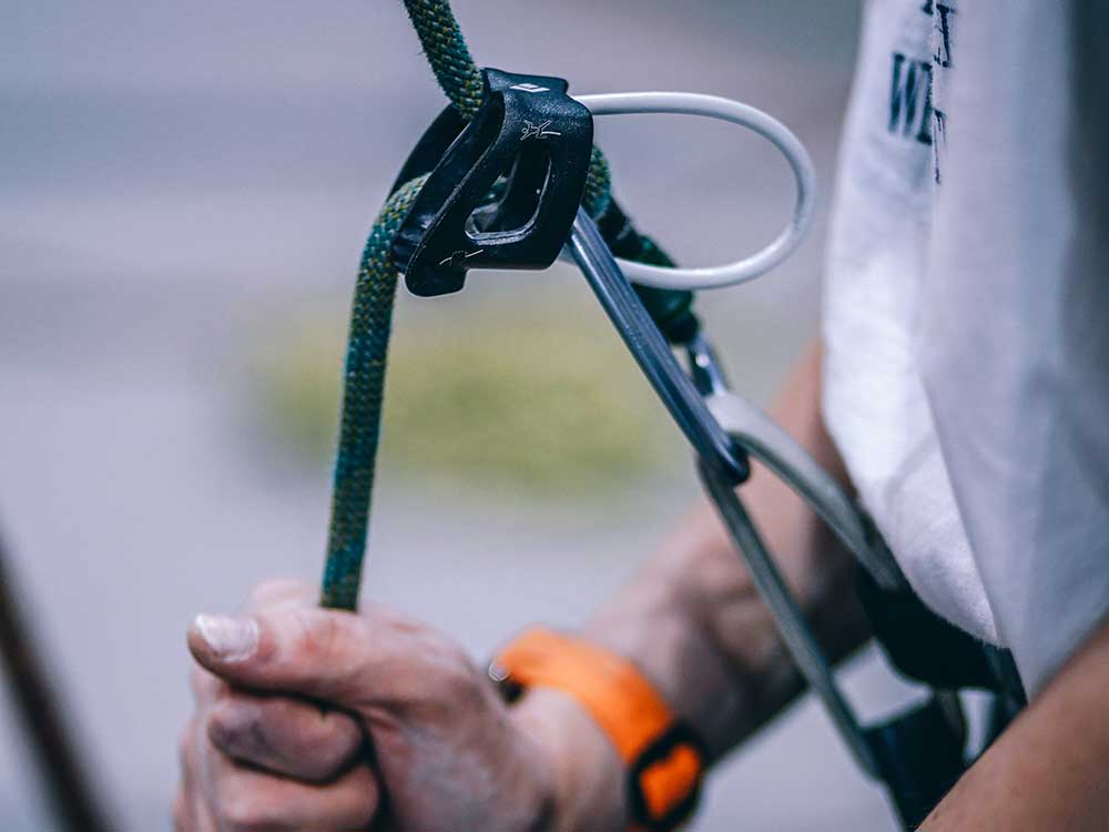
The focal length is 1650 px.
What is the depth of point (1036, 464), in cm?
39.2
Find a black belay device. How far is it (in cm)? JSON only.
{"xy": [486, 160], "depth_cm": 42.1}
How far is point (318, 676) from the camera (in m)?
0.514
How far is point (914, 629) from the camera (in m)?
0.512
